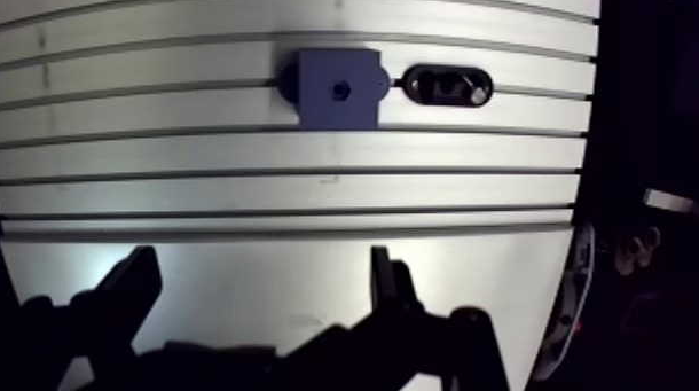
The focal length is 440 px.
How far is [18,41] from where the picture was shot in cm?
38.7

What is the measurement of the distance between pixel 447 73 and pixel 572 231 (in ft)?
0.926

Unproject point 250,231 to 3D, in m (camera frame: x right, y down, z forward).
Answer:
(-0.116, 0.042, 0.508)

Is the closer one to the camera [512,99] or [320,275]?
[512,99]

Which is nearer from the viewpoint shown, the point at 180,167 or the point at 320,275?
the point at 180,167

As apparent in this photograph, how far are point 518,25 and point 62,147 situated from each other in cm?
55.4

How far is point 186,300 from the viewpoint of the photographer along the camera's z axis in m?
0.517

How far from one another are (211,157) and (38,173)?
0.772 feet

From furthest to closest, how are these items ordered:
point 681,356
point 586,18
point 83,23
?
point 681,356, point 586,18, point 83,23

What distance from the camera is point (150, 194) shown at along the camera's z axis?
0.476 m

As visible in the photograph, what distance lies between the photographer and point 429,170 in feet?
1.676

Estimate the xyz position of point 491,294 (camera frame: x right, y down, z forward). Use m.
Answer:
(0.194, 0.134, 0.570)

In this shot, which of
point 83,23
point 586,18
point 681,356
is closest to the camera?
point 83,23

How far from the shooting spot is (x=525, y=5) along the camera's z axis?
450 millimetres

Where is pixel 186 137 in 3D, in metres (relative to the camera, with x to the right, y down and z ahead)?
(-0.179, -0.065, 0.458)

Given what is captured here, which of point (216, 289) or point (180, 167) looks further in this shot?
point (216, 289)

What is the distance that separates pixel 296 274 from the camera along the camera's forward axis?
52.2cm

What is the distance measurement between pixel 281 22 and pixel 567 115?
36.1 cm

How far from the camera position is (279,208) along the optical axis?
501 millimetres

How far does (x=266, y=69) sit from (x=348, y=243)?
0.220 metres

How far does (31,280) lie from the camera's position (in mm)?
481

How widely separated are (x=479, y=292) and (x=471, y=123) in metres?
0.231

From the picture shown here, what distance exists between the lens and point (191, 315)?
0.527 meters
